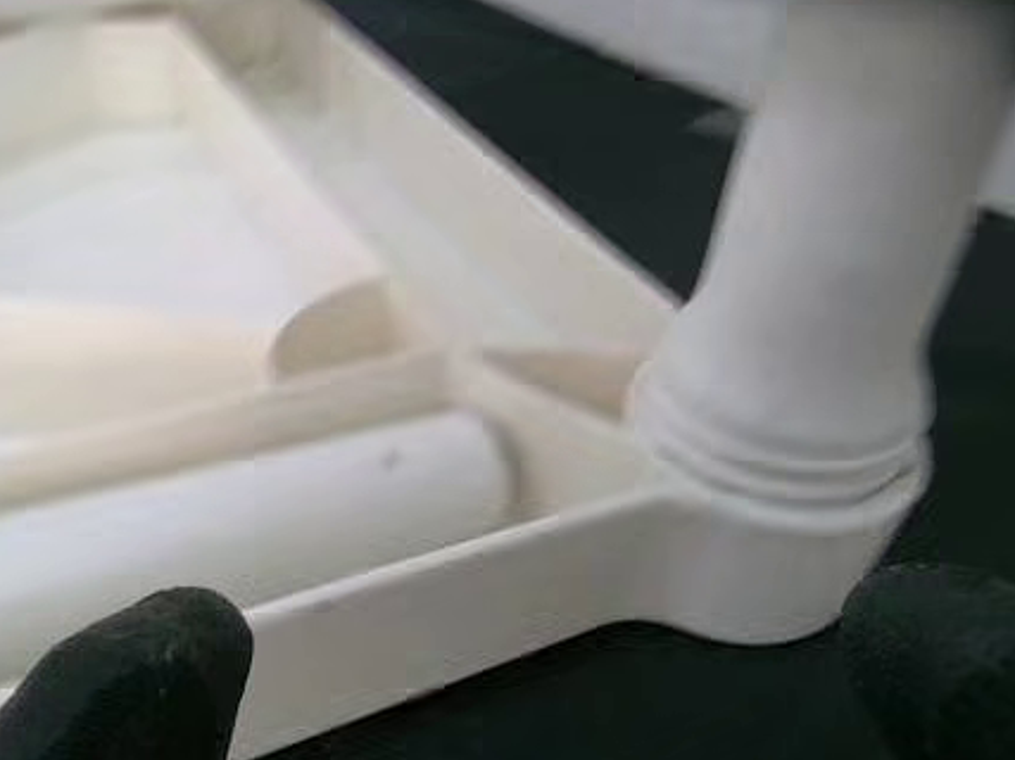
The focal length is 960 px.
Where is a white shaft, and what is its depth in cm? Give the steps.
Position in the image: (785, 393)
Edge pixels: (725, 199), (950, 274)
Apparent size = sqrt((950 - 725)^2 + (274 - 199)^2) = 237 px
True size ≈ 3.5 cm
Depth = focal length * true size / apparent size = 960 * 3.5 / 237 = 14.2 cm
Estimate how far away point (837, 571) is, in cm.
16.8
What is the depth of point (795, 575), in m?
0.166
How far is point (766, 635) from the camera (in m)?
0.179
